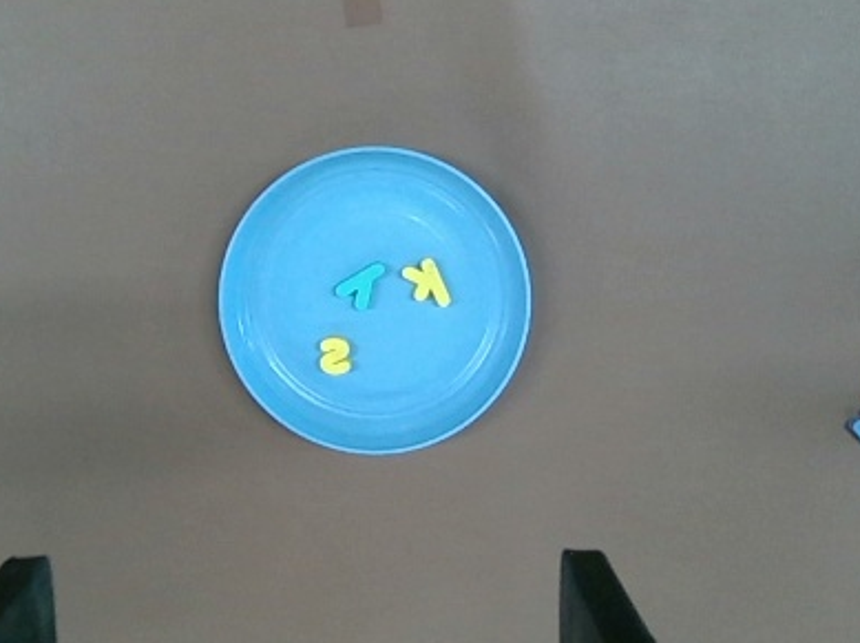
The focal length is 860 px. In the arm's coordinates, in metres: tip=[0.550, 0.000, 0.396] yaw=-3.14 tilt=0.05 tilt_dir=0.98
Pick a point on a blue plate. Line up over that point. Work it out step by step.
Blue plate: pixel (379, 301)
Spot straight below the gripper: (366, 262)
Error right in the image ≈ 0.007 m
Error up in the image ≈ -0.026 m
Image right, in the arm's axes = (cos(yaw), sin(yaw)) = (cos(-3.14), sin(-3.14)) = (-1.000, -0.002)
Image up, in the arm's axes = (-sin(yaw), cos(yaw)) = (0.002, -1.000)
Move = error right × image right + error up × image up = 0.007 × (-1.000, -0.002) + (-0.026) × (0.002, -1.000) = (-0.007, 0.026) m
Target = tip + move = (0.550, 0.000) + (-0.007, 0.026) = (0.543, 0.026) m
Length of the move = √((-0.007)² + 0.026²) = 0.027 m
Lined up already (within 0.02 m)? 0.027 ≥ 0.02, so no
